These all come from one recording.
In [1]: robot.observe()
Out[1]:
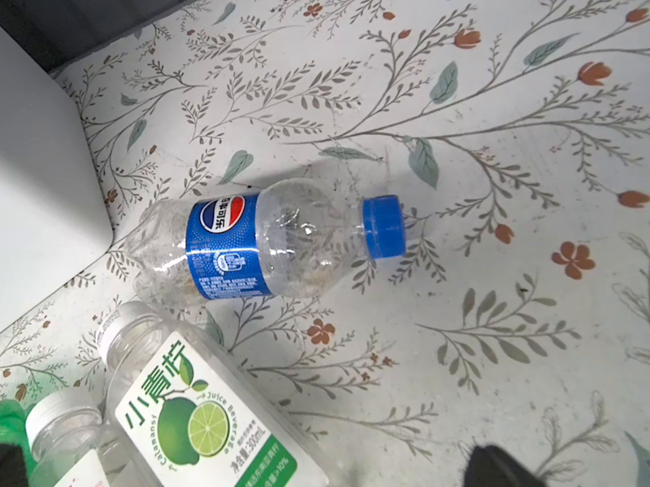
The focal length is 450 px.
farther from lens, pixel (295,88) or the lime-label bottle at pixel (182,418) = Pixel (295,88).
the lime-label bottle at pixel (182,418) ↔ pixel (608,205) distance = 9.0 inches.
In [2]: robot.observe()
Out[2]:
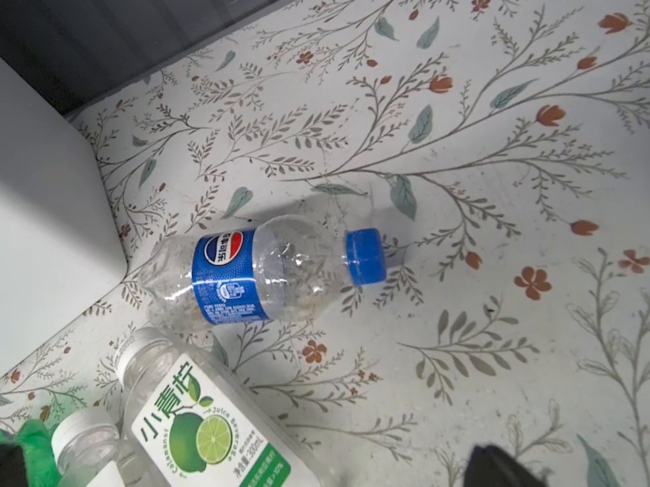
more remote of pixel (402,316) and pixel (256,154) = Pixel (256,154).
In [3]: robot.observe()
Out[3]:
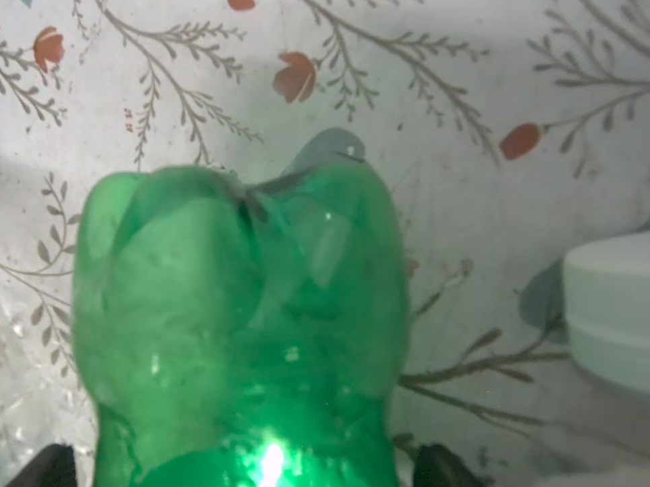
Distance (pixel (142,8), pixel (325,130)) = 2.4 inches.
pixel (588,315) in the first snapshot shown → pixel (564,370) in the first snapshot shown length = 1.0 inches.
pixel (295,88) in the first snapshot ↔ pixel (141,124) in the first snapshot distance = 5.7 inches.
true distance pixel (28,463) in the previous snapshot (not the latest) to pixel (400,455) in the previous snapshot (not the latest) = 9.0 inches.
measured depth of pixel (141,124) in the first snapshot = 14.8 inches.
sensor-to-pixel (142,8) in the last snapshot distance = 4.5 inches.
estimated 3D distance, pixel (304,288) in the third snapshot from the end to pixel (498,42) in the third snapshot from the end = 7.5 inches.
